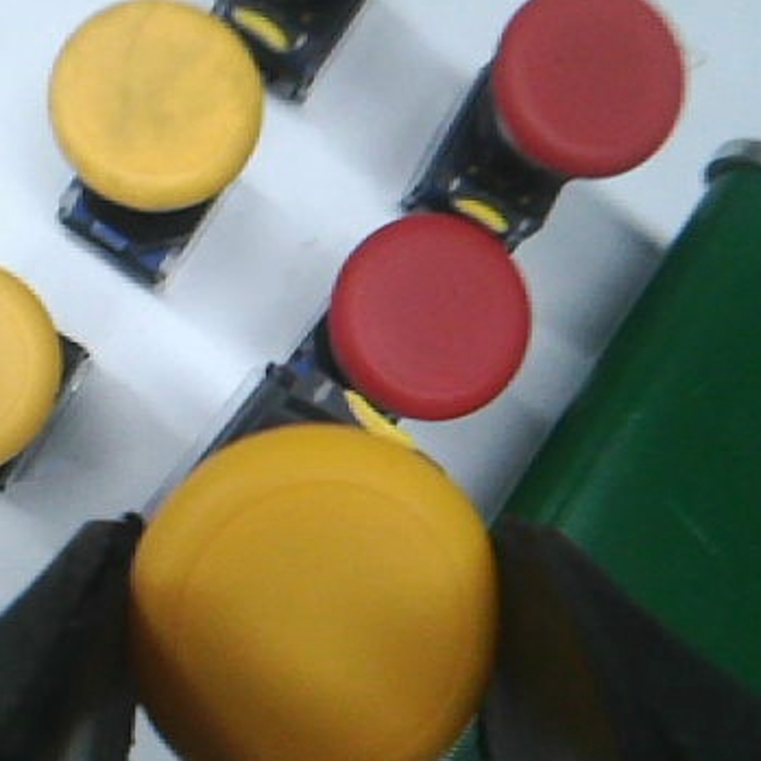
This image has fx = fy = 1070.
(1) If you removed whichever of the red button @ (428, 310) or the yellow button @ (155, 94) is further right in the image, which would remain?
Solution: the yellow button
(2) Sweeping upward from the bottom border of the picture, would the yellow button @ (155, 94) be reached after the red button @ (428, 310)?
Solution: yes
